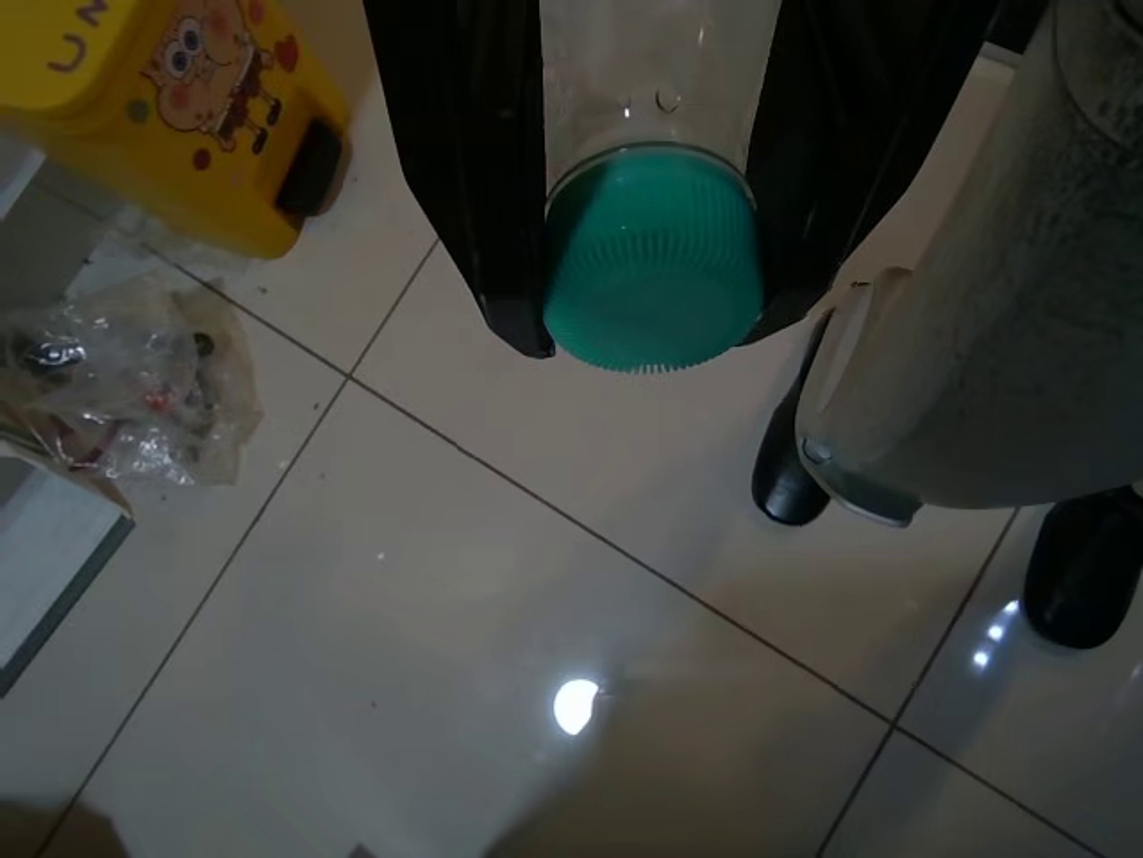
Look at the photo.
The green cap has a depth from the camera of 8 centimetres.
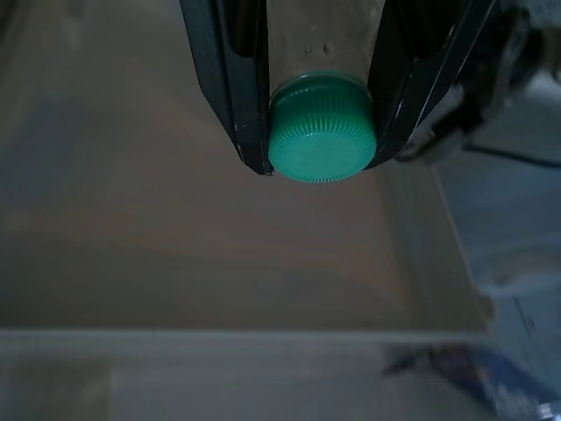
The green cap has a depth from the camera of 8 centimetres.
